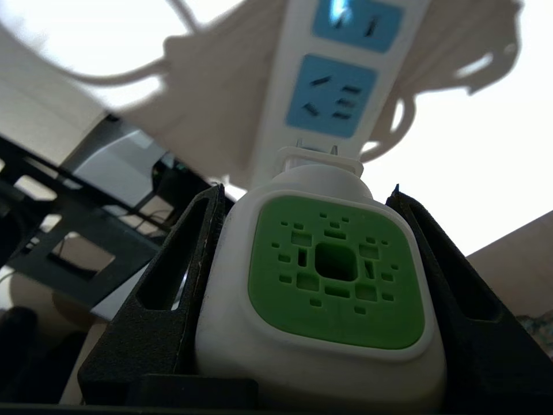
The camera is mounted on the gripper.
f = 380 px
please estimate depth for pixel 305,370 roughly 6.3 centimetres
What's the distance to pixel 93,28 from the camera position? roughly 17.1 centimetres
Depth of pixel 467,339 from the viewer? roughly 7.2 centimetres
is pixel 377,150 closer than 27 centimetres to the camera yes
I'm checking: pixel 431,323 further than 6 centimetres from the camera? yes
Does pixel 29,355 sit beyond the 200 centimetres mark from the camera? no
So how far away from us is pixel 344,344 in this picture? roughly 6.6 centimetres
